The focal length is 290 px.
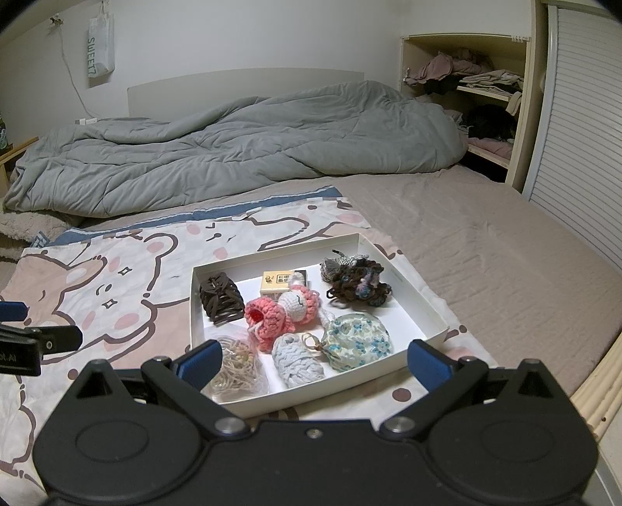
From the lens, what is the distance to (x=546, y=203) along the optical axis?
0.794m

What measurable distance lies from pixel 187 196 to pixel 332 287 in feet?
2.007

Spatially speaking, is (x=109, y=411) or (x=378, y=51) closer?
(x=109, y=411)

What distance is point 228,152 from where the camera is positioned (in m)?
0.866

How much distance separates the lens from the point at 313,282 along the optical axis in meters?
0.504

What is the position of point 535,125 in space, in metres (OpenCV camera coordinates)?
(0.798, -0.528, 0.737)

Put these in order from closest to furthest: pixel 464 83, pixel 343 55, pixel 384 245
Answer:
pixel 384 245
pixel 464 83
pixel 343 55

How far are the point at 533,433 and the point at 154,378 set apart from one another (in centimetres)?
9.7

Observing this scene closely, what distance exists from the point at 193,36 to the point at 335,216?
114.1 cm

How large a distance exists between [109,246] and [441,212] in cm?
89.6

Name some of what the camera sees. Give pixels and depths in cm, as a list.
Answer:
- bed (505, 249): 61.4 cm

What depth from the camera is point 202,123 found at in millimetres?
1020

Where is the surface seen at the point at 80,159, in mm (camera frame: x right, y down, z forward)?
(-849, -394, 716)

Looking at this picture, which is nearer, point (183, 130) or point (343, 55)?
point (183, 130)

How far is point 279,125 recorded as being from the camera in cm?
103.4

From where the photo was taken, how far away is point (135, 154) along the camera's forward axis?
83.0cm

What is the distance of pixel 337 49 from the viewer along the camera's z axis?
114.9 centimetres

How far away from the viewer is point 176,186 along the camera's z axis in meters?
0.793
